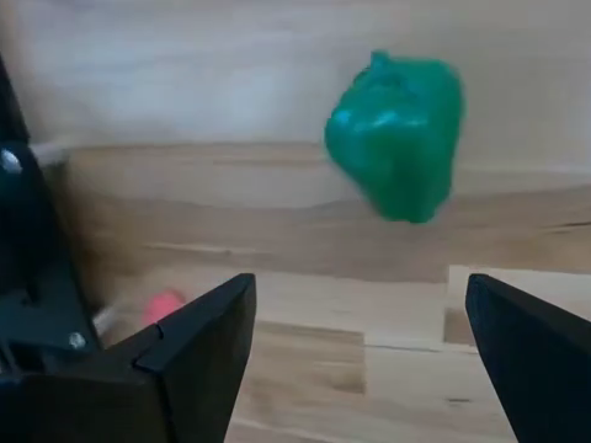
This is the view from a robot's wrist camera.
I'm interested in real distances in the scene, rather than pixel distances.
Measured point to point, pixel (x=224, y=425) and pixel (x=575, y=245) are 15.1cm apart.
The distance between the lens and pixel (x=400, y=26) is 14.5cm.
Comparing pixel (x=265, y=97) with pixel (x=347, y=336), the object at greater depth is pixel (x=347, y=336).
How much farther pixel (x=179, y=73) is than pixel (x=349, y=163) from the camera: 5.1cm.
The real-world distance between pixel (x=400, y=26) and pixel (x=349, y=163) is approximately 5.8cm.
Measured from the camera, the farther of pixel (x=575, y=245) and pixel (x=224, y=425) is pixel (x=575, y=245).
